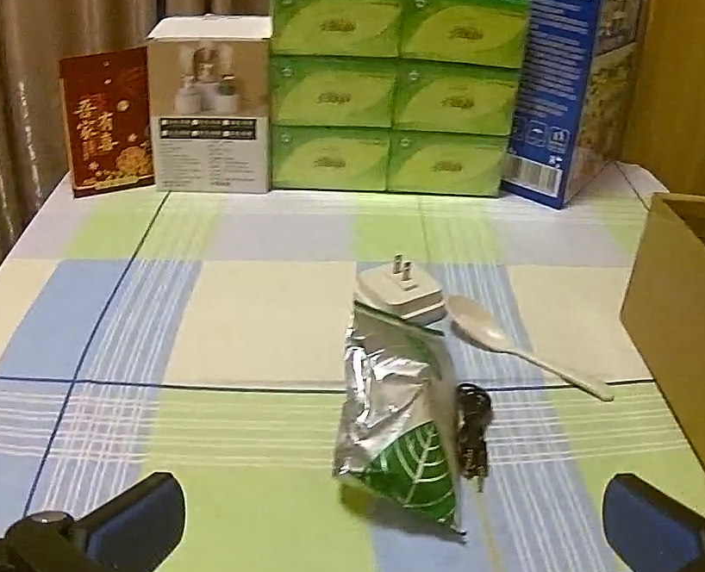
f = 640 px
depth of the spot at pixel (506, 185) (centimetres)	76.4
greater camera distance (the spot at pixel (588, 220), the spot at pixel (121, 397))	spot at pixel (588, 220)
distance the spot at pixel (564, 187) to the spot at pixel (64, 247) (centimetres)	56.0
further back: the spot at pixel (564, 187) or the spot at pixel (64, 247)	spot at pixel (564, 187)
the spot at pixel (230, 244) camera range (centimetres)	63.6
